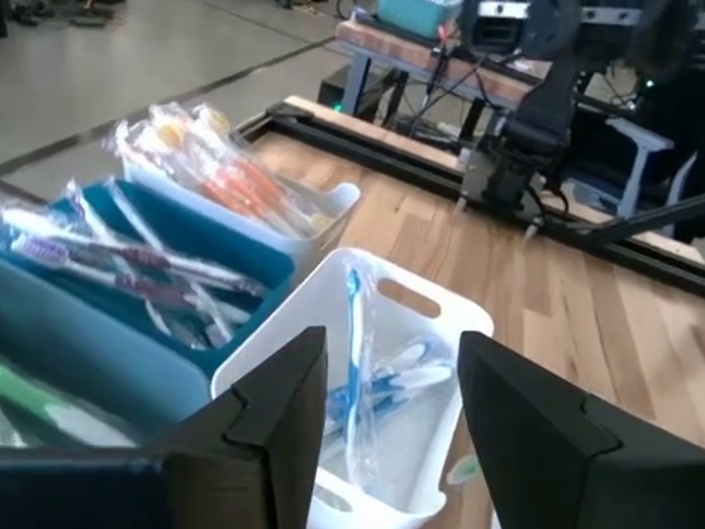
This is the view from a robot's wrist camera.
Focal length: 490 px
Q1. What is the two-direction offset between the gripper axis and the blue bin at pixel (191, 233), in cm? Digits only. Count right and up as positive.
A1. [-14.6, -5.3]

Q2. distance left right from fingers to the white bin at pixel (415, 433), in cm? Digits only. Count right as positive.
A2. 3.7

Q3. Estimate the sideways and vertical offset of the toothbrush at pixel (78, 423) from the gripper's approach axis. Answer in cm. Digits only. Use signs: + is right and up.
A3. [-16.2, -11.4]

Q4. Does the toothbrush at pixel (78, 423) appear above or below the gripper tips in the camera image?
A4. below

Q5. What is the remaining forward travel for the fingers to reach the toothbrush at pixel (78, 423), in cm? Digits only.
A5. 12.7

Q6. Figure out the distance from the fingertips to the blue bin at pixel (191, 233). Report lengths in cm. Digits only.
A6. 33.9

